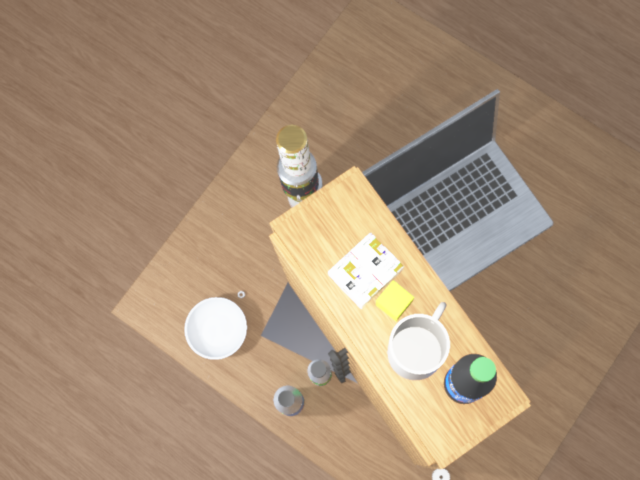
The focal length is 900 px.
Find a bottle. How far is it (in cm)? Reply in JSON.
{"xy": [289, 401], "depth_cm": 165.6}
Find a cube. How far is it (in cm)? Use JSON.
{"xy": [394, 301], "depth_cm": 134.3}
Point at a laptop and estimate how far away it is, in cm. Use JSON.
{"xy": [460, 195], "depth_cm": 185.0}
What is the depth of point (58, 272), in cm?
262.1
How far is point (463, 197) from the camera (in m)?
1.850
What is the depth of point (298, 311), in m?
1.821
